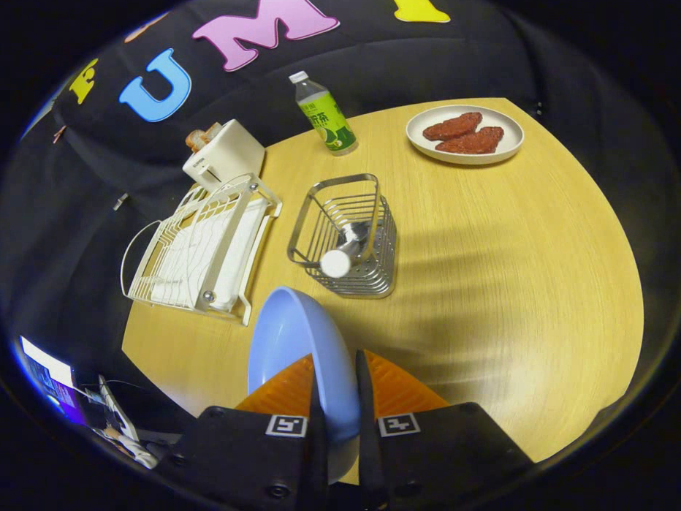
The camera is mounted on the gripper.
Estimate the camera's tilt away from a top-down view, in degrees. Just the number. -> 42
